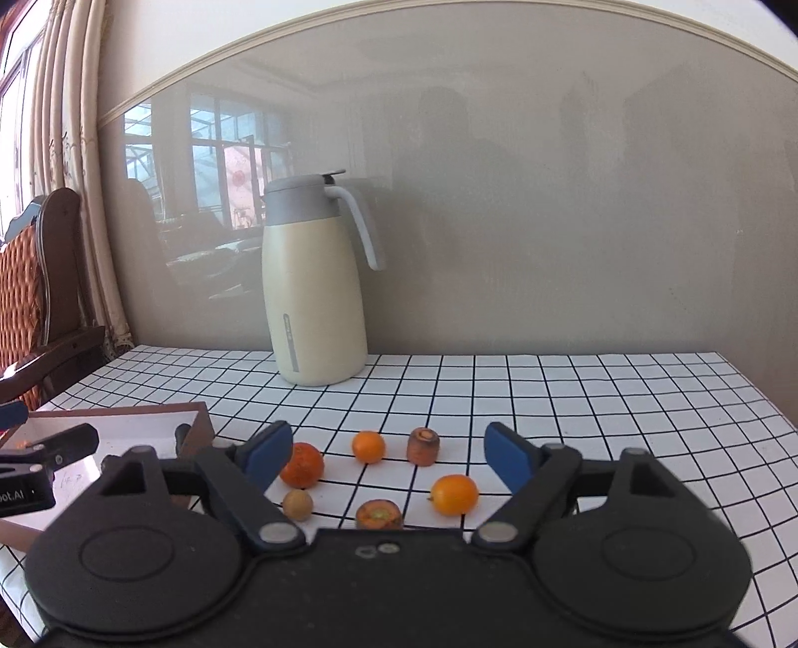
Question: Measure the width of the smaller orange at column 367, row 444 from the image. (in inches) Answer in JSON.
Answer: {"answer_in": 1.2}

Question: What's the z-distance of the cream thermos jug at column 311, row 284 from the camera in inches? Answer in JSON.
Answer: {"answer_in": 17.5}

